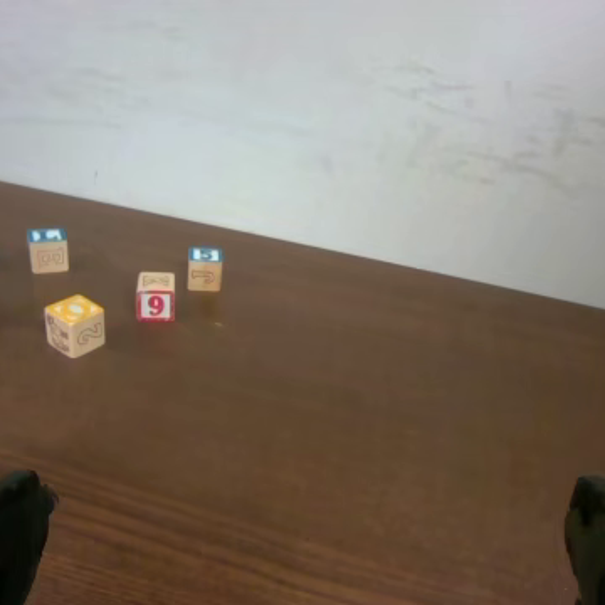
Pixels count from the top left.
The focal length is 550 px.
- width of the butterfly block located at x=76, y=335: 3.8 centimeters
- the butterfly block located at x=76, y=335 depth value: 38.5 centimeters
